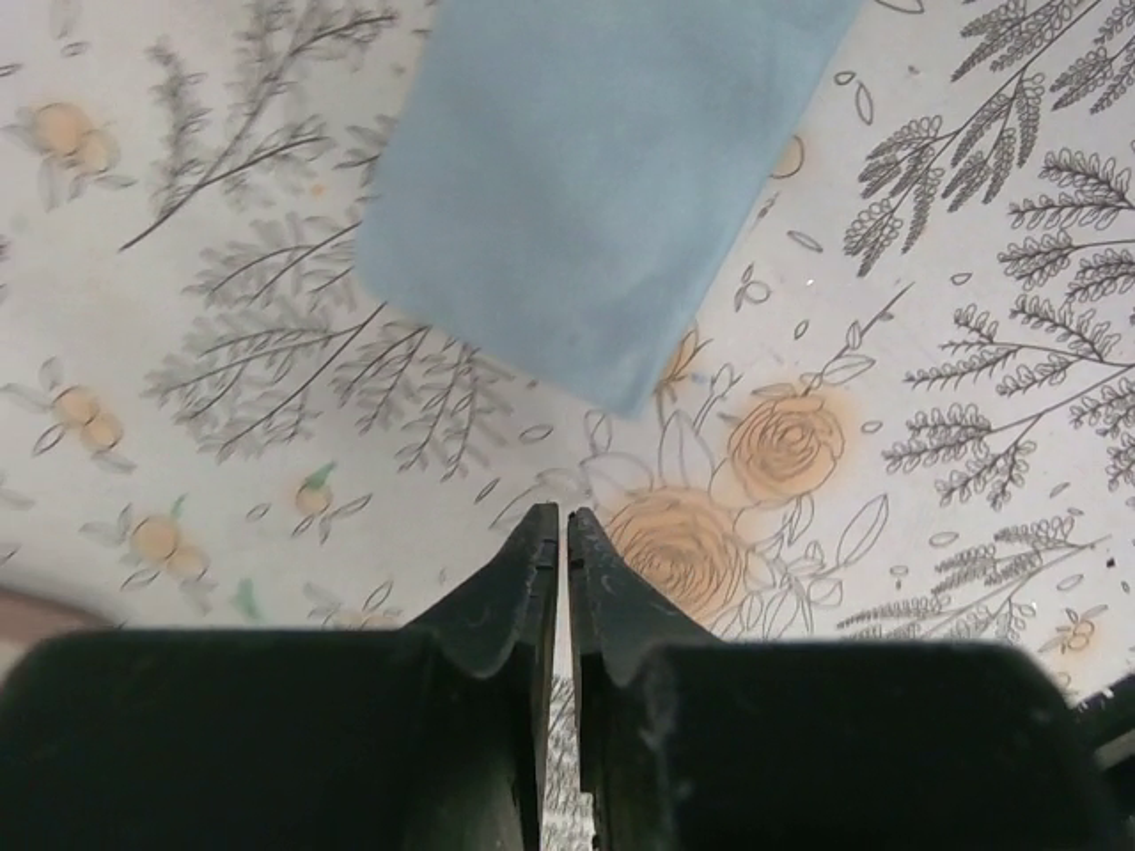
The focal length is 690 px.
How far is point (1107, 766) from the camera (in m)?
0.201
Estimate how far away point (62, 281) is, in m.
0.152
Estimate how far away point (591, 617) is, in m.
0.085
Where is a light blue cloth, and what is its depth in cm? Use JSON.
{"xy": [577, 160], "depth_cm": 14.4}
